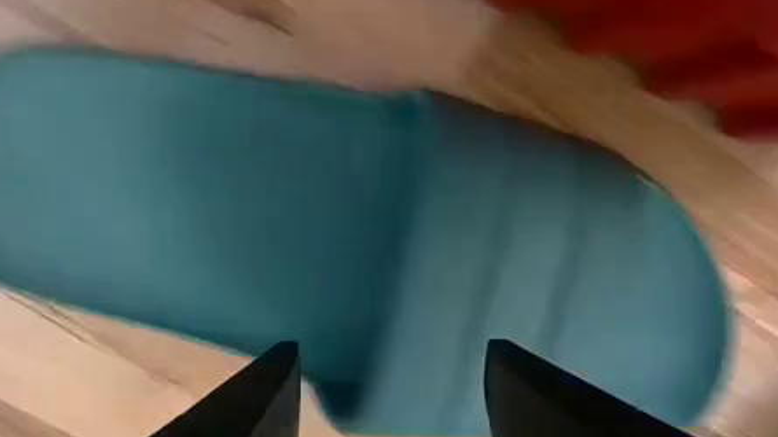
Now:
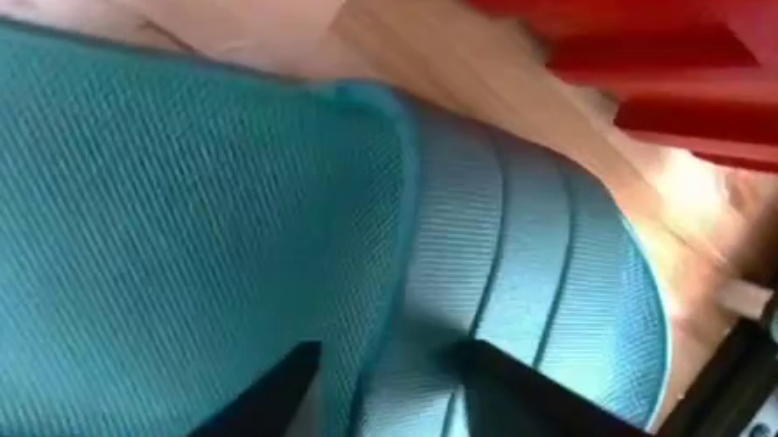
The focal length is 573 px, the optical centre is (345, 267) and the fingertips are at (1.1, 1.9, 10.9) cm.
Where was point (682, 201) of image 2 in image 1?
out of view
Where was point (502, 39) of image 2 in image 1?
[605, 73]
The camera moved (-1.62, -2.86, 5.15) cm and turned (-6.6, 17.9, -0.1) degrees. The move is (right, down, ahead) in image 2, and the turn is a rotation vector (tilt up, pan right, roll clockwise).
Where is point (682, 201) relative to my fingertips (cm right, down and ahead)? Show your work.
In image 1: out of view, so can't triangulate
Estimated depth ≈ 19.9 cm
Right of the camera = (x - centre x) · depth / focal length = (682 - 345) · 19.9 / 573 = 11.7 cm
Down from the camera = (y - centre y) · depth / focal length = (201 - 267) · 19.9 / 573 = -2.3 cm
Offset = (right, down, depth) - fingertips = (11.7, -2.3, 19.9) - (1.1, 1.9, 10.9) = (10.6, -4.2, 9.0) cm
Would the fingertips close on that exact spot? no
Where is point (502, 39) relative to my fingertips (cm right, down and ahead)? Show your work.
In image 1: (605, 73)
Lens distortion: small
With the camera's turn undone = (605, 73) rotated by (6.6, -17.9, 0.1) degrees = (417, 17)
Disparity in x = 417 - 502 = -85 px
Pixels from centre = 417 - 345 = 72 px
Depth = (focal length · move right - pixels from centre · move ahead) / disparity = (573 · (-1.62) - 72 · 5.15) / (-85) = (-928.26 - 370.8) / (-85) = -1299.06 / (-85) = 15.3 cm
Right of the camera = (x - centre x) · depth / focal length = (502 - 345) · 15.3 / 573 = 4.2 cm
Down from the camera = (y - centre y) · depth / focal length = (39 - 267) · 15.3 / 573 = -6.1 cm
Offset = (right, down, depth) - fingertips = (4.2, -6.1, 15.3) - (1.1, 1.9, 10.9) = (3.1, -8.0, 4.4) cm
Would the fingertips close on that exact spot? no
